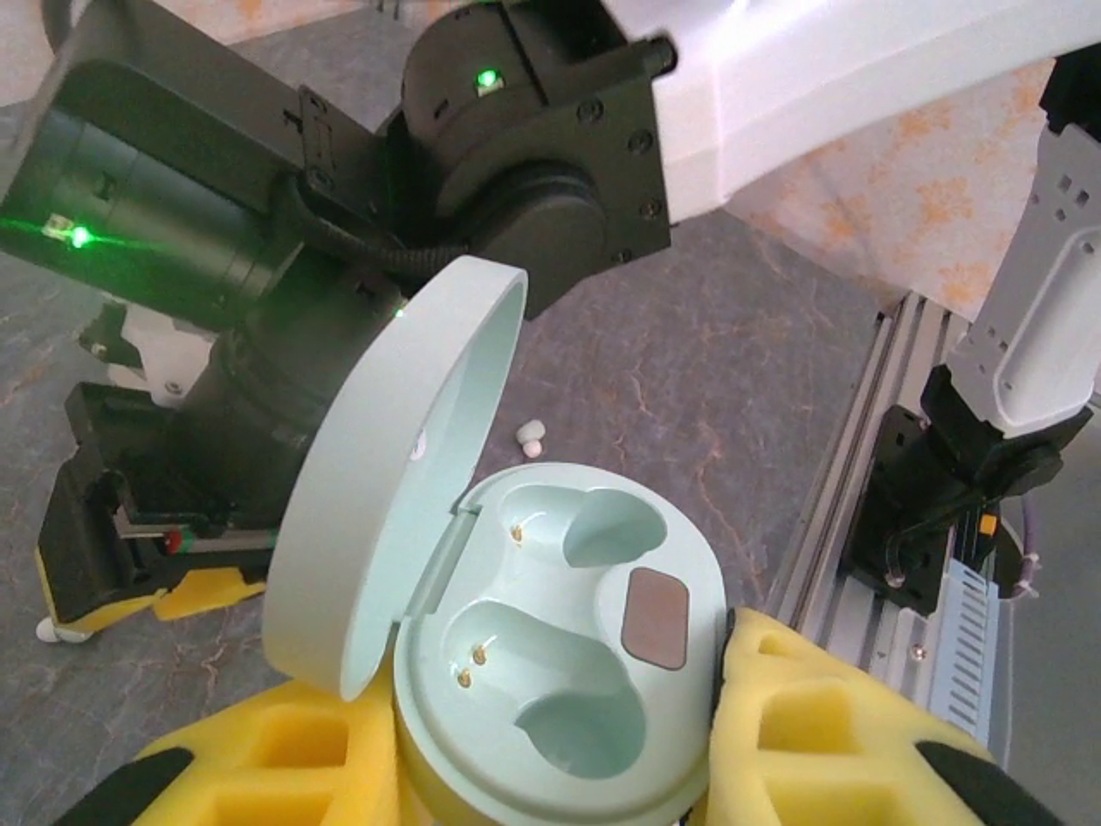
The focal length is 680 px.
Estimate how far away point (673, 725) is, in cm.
7.4
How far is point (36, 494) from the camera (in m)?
0.362
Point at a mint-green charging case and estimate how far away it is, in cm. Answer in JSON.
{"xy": [547, 603], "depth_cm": 8.6}
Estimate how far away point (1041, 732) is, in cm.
44.1
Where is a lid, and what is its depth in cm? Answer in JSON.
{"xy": [399, 443], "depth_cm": 5.8}
